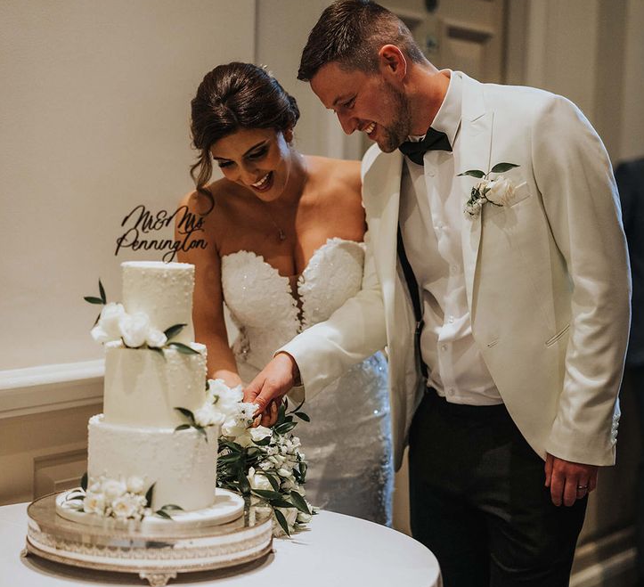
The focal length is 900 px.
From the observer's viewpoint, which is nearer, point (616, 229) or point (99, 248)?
point (616, 229)

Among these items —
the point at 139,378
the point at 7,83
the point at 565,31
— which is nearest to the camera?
the point at 139,378

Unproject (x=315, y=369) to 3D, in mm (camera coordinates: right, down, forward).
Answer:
(-16, 195, 2321)

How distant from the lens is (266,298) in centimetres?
254

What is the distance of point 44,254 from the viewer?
261 cm

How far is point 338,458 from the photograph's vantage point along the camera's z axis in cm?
264

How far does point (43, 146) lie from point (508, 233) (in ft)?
4.43

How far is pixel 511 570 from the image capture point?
87.3 inches

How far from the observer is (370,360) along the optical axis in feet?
8.91

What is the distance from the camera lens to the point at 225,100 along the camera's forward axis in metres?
2.30

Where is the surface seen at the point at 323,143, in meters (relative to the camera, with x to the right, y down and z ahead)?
(0.01, -0.55, 3.34)

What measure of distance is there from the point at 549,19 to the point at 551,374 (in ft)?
8.01

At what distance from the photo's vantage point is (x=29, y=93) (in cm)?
253

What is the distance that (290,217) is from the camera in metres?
2.63

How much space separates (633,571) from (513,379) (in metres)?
3.01

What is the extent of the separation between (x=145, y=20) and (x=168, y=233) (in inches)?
26.1

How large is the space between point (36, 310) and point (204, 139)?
0.75 m

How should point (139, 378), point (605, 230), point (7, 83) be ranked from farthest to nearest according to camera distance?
point (7, 83) → point (605, 230) → point (139, 378)

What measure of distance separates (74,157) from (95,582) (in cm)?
139

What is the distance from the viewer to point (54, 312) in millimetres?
2657

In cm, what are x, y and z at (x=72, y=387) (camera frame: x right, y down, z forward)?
(-72, 27, 261)

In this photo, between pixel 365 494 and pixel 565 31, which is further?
pixel 565 31

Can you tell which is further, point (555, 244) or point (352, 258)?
point (352, 258)
